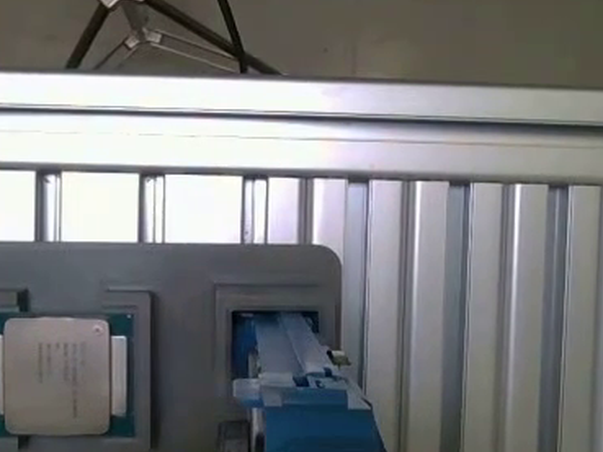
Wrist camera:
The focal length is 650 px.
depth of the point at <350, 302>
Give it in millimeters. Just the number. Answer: 261
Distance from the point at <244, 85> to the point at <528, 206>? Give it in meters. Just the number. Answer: 0.126
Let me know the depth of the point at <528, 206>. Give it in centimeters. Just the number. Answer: 27.5
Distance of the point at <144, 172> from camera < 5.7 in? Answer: No.
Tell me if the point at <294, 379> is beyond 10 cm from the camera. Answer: Yes.
